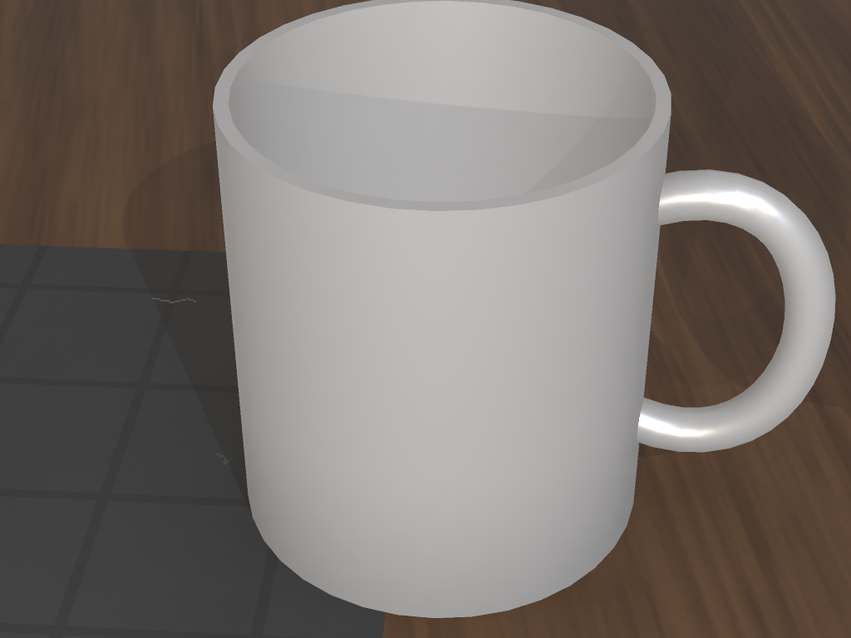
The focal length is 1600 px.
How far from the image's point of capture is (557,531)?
1.085 ft

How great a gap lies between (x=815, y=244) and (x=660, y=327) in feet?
0.360

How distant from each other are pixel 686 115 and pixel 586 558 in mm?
213

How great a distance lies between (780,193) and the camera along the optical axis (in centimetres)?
31.2

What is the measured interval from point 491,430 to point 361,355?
0.097ft

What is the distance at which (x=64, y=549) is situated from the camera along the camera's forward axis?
0.353m

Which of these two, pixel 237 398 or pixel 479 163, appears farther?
pixel 237 398

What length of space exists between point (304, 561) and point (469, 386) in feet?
0.217

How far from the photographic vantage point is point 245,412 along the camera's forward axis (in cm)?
34.1

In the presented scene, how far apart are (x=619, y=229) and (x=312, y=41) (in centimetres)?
8.6

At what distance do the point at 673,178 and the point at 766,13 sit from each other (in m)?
0.285

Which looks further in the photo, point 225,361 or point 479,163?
point 225,361

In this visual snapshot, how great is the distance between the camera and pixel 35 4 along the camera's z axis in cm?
58.4

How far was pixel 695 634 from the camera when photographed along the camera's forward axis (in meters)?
0.333

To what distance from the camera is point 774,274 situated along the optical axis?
0.440m

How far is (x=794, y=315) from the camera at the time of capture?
32.2 centimetres

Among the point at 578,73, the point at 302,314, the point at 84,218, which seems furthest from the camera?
the point at 84,218

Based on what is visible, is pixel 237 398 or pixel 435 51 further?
pixel 237 398

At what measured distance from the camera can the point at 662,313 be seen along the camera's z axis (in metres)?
0.426

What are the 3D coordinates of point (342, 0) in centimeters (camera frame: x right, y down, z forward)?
(-3.0, -11.6, 58.6)

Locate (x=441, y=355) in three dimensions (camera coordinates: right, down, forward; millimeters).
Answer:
(3, 7, 296)

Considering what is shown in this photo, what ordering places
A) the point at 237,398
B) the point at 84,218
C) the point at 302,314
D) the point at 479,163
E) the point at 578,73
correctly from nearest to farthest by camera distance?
the point at 302,314
the point at 578,73
the point at 479,163
the point at 237,398
the point at 84,218

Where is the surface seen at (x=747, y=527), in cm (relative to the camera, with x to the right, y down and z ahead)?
(7.2, 4.7, 35.9)
